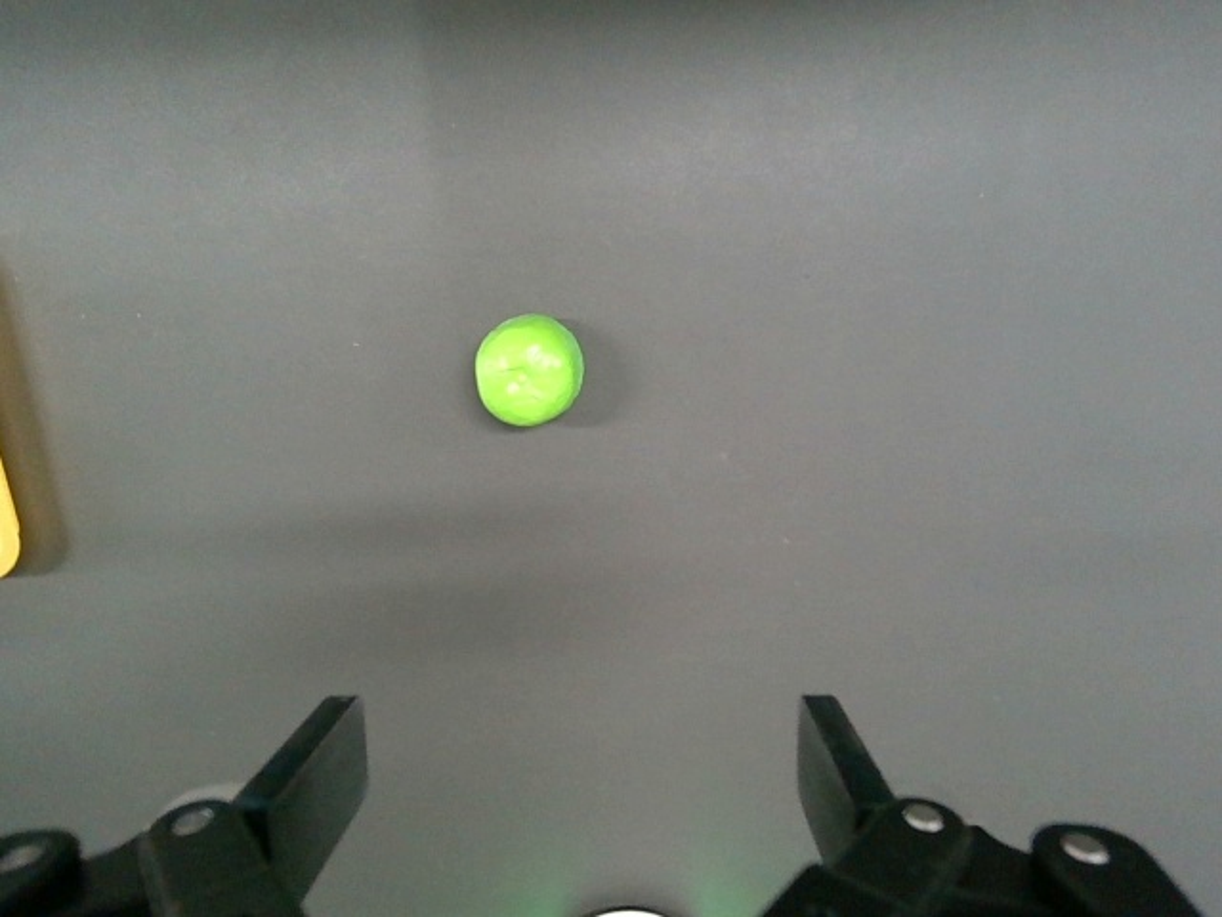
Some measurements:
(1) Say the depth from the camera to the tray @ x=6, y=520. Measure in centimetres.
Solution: 57.0 centimetres
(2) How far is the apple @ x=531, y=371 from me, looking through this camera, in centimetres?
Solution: 49.0 centimetres
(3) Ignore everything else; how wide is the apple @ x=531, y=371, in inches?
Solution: 2.9 inches
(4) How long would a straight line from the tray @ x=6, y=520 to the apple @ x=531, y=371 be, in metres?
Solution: 0.439 metres
